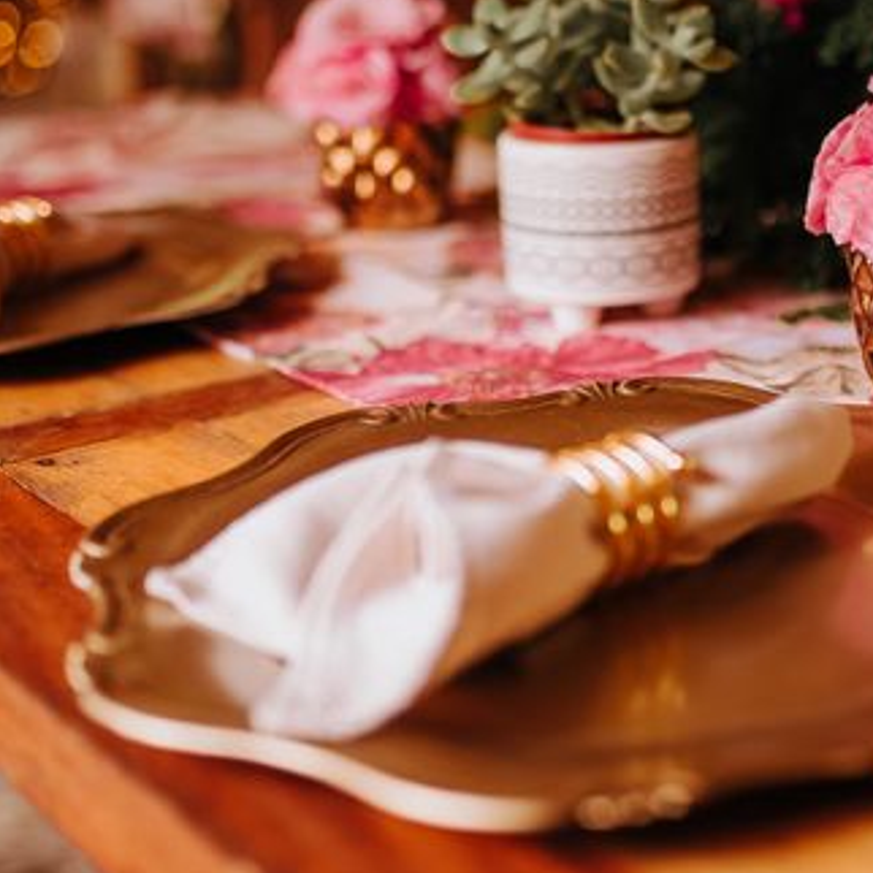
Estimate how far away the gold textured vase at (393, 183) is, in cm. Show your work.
Endpoints: (318, 175), (454, 175)
True span ≈ 10.5 cm
Apparent span = 454 − 318 = 136 px
Focal length ≈ 1620 px
Distance = focal length × true span / apparent span = 1620 × 10.5 / 136 = 125.1 cm
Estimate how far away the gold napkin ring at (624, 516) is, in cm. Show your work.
Endpoints: (610, 435), (663, 563)
True span ≈ 4.4 cm
Apparent span = √((663 − 610)² + (563 − 435)²) = 139 px
Distance = focal length × true span / apparent span = 1620 × 4.4 / 139 = 51.3 cm
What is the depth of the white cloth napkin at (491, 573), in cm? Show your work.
Endpoints: (249, 724), (848, 412)
True span ≈ 19.9 cm
Apparent span = √((848 − 249)² + (724 − 412)²) = 675 px
Distance = focal length × true span / apparent span = 1620 × 19.9 / 675 = 47.8 cm
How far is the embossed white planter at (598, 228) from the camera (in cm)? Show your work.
Endpoints: (499, 228), (700, 228)
True span ≈ 11.6 cm
Apparent span = 700 − 499 = 201 px
Distance = focal length × true span / apparent span = 1620 × 11.6 / 201 = 93.5 cm
